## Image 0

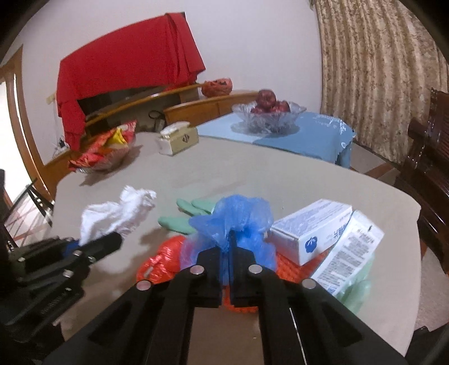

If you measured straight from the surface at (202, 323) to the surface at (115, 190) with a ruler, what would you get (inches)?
15.3 inches
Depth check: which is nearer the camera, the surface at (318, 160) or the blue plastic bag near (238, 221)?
The blue plastic bag near (238, 221)
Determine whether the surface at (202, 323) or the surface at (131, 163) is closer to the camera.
The surface at (202, 323)
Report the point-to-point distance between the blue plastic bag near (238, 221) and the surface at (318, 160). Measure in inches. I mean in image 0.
13.5 inches
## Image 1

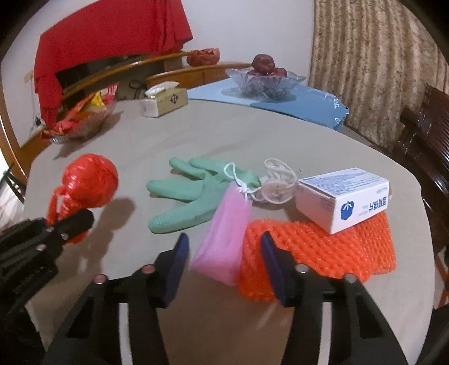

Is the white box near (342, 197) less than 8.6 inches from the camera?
Yep
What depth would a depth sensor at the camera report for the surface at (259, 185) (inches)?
6.7 inches
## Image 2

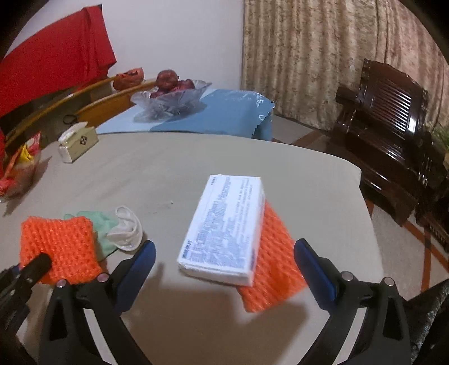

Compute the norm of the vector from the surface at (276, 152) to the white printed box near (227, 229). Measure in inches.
8.7 inches
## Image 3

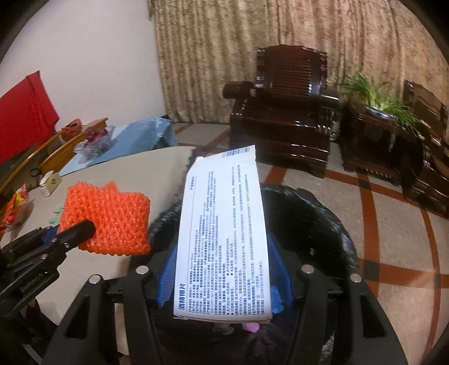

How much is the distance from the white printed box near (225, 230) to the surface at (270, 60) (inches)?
71.9 inches
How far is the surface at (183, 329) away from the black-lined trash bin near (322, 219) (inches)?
11.4 inches
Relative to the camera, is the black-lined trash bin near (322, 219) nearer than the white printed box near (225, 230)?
Nope
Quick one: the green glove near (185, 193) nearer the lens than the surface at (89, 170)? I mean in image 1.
Nope
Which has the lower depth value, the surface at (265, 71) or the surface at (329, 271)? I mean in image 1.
The surface at (329, 271)
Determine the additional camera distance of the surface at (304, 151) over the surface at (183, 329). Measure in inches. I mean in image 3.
34.7 inches
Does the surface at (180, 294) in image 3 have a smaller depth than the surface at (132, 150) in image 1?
Yep
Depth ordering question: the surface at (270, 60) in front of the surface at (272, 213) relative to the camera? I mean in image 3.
Nope
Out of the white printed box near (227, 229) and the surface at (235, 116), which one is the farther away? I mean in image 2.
The surface at (235, 116)
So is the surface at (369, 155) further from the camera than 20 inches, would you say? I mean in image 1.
Nope
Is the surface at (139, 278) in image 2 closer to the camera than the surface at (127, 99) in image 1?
Yep
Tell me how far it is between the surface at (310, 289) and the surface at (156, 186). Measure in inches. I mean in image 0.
14.8 inches
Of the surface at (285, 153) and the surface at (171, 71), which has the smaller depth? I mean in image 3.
The surface at (285, 153)
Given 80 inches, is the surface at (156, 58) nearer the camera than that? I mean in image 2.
Yep
